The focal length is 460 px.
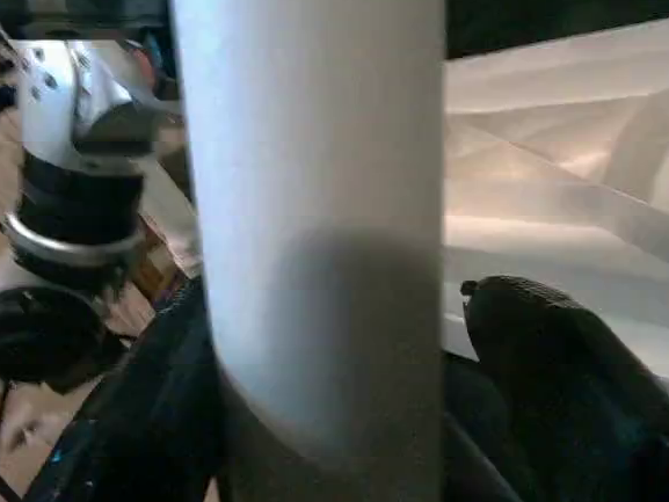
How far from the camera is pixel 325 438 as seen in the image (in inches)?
2.66

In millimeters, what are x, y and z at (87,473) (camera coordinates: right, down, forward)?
(-29, 26, 52)

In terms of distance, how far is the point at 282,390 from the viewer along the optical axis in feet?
0.219

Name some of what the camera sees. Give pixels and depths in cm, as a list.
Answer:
- leg (320, 264): 6.2 cm

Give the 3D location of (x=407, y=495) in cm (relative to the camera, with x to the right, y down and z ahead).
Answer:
(1.1, 3.9, 7.1)

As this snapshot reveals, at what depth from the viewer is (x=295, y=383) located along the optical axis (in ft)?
0.216

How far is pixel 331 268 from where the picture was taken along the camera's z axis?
6.2 centimetres

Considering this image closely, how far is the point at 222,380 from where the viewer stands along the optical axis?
71 mm

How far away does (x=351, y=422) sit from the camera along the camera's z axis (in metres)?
0.067

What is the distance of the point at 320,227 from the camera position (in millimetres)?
61

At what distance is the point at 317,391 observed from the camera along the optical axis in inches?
2.59
